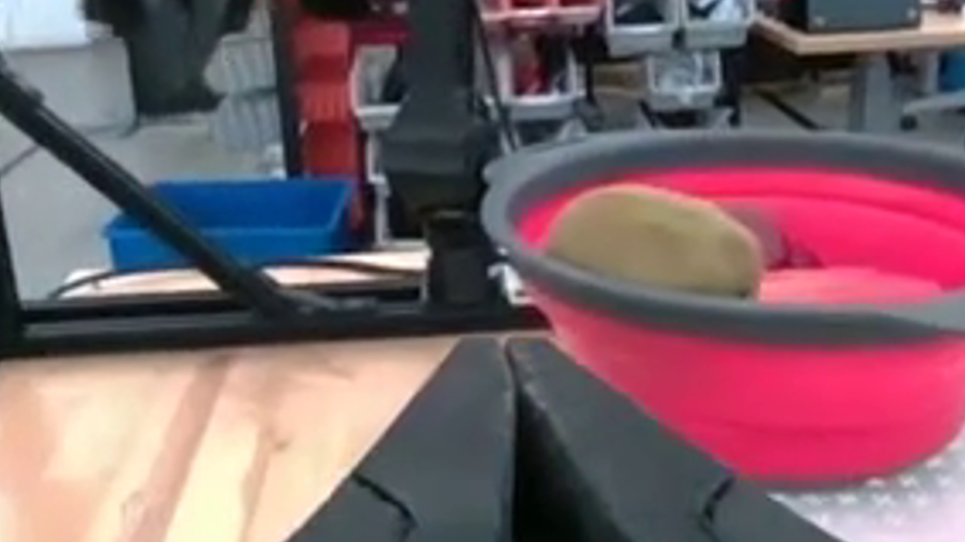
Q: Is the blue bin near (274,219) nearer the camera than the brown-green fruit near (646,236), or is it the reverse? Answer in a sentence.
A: In this photo, of the blue bin near (274,219) and the brown-green fruit near (646,236), the one closer to the camera is the brown-green fruit.
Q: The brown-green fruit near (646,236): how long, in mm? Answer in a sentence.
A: The span of the brown-green fruit near (646,236) along its longest direction is 65mm.
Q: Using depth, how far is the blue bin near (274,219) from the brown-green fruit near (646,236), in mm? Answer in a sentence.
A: From the blue bin near (274,219) to the brown-green fruit near (646,236) it is 2533mm.
